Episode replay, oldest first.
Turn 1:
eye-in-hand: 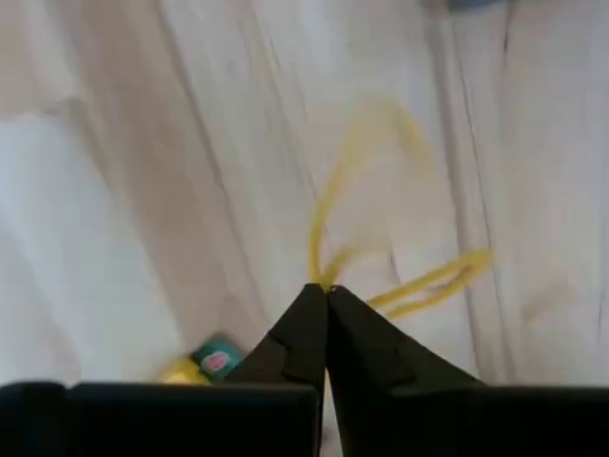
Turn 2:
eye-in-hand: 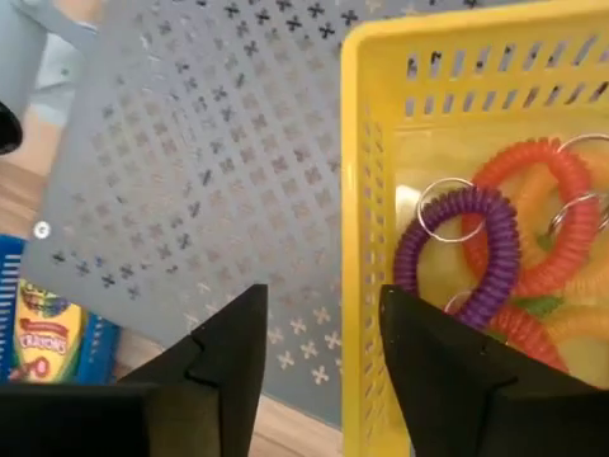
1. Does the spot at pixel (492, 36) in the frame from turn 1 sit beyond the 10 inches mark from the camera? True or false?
False.
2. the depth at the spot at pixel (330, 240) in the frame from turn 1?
6.0 inches.
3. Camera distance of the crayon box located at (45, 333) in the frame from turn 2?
13.3 inches.
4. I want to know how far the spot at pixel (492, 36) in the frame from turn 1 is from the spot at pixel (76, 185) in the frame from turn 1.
5.9 inches.
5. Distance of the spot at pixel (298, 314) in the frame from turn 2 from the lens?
7.1 inches.
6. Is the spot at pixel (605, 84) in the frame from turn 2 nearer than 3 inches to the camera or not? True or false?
False.
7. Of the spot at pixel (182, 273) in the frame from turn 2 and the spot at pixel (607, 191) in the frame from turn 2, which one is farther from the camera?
The spot at pixel (182, 273) in the frame from turn 2.
